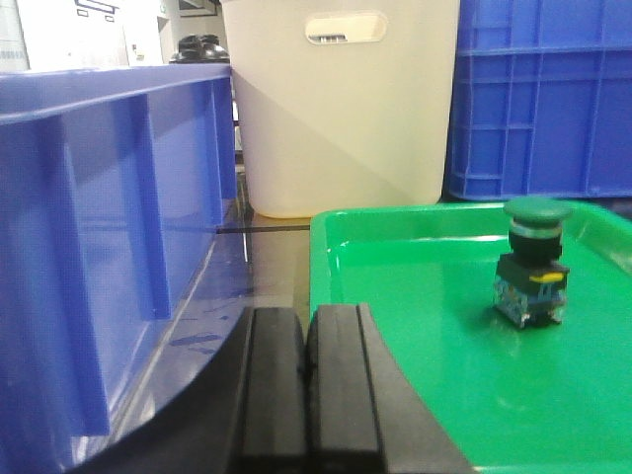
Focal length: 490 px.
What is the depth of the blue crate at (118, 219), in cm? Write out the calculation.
Actual size: about 16.7 cm
Edges: (118, 69), (118, 413)
Apparent size = 413 - 69 = 344 px
Distance = focal length * actual size / apparent size = 490 * 16.7 / 344 = 23.8 cm
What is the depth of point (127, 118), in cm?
25.9
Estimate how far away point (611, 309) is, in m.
0.323
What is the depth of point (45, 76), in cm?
16.0
